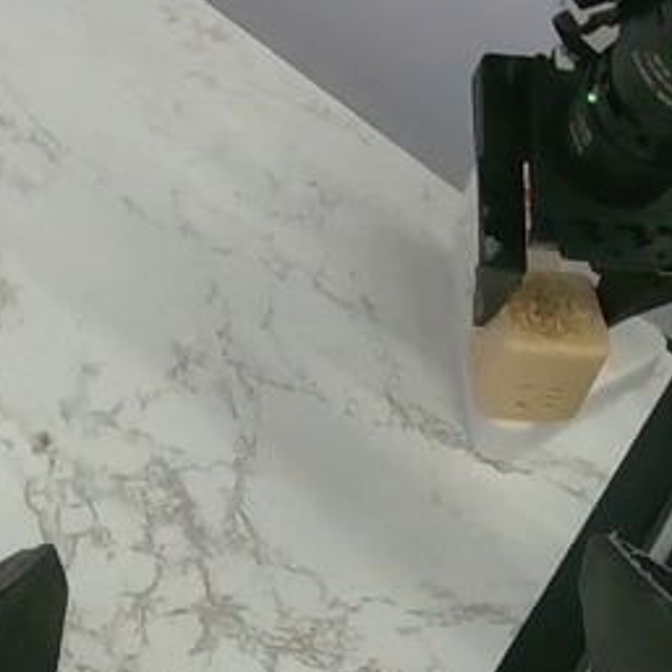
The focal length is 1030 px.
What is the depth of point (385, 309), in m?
0.60
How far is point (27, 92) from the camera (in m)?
0.59
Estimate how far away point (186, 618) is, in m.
0.44
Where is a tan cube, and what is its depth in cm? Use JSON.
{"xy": [539, 354], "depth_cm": 49.4}
